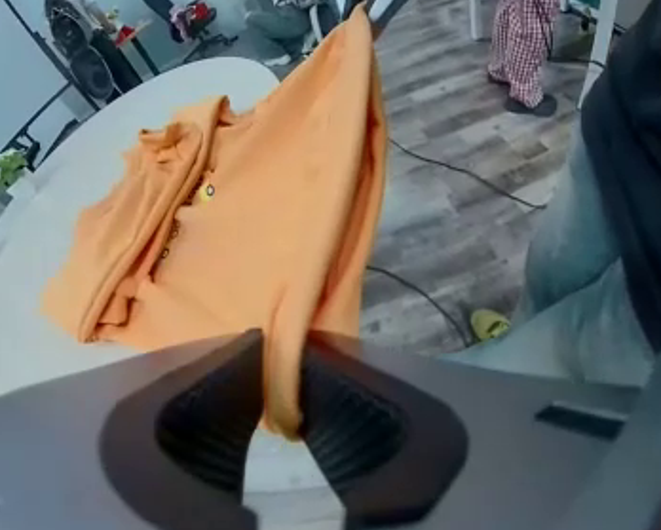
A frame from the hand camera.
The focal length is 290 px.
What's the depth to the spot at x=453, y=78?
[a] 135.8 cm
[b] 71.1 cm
[a] 135.8 cm
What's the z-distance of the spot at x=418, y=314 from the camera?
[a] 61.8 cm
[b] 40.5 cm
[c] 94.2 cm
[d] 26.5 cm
[c] 94.2 cm
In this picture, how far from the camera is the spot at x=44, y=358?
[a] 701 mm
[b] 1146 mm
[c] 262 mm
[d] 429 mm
[c] 262 mm
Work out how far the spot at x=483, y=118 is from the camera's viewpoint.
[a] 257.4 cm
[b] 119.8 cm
[b] 119.8 cm
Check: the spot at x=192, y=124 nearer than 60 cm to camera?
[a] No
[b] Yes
[b] Yes
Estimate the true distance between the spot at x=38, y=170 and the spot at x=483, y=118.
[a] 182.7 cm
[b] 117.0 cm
[a] 182.7 cm
